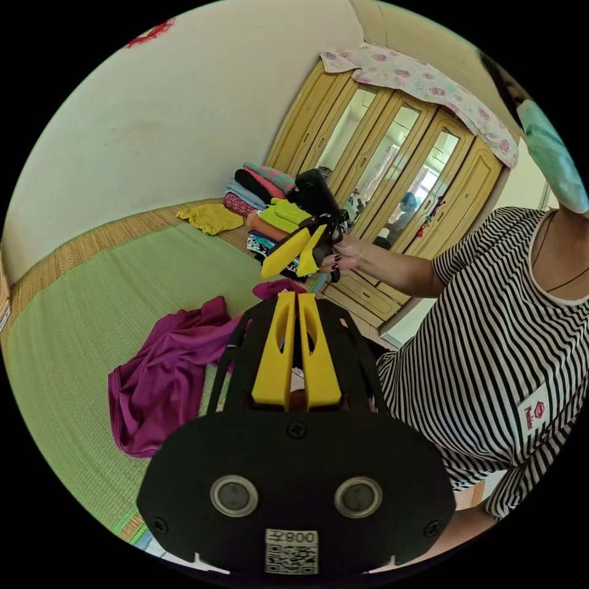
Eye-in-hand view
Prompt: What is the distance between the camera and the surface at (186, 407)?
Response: 12.3 inches.

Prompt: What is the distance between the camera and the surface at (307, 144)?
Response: 48.4 inches.

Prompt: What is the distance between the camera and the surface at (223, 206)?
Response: 44.2 inches.

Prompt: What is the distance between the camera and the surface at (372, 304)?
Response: 79.6 inches.

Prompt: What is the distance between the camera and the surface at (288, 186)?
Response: 43.6 inches.

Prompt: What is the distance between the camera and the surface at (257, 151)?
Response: 50.3 inches.

